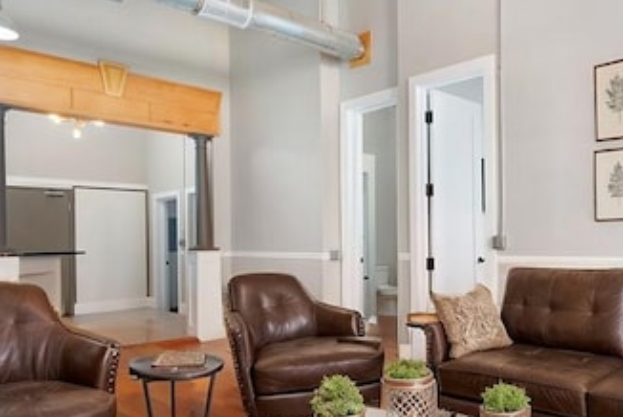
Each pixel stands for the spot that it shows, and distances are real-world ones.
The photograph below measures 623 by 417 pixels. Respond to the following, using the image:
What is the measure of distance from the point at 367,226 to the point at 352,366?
4.71 meters

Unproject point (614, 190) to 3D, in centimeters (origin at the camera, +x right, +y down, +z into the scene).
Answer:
(188, -11, 329)

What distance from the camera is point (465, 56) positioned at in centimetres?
428

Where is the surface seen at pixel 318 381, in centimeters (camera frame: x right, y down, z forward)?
(6, 93, 318)

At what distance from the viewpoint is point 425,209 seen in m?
4.69

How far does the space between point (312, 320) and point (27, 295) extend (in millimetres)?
1569

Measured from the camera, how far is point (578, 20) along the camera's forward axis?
351cm

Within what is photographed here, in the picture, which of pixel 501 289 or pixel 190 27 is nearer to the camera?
pixel 501 289

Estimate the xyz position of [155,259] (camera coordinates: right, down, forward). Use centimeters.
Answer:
(-245, 82, 1017)

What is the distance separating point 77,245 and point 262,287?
6.40 metres

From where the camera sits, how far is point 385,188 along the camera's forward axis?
801 cm

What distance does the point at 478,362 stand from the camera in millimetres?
2947

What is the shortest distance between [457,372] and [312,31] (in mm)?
3412

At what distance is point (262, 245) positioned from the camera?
6.65 meters

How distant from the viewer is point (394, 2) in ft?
17.3

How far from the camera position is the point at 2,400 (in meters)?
2.56

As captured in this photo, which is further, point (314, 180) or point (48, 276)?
point (48, 276)

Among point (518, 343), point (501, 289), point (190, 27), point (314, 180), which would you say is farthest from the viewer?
point (190, 27)

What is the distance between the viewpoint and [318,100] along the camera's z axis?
583 centimetres

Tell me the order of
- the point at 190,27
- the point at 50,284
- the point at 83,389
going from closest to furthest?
the point at 83,389 < the point at 190,27 < the point at 50,284

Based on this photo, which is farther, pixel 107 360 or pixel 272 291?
pixel 272 291

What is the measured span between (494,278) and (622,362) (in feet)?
4.42

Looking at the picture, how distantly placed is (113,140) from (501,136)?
7.33 m
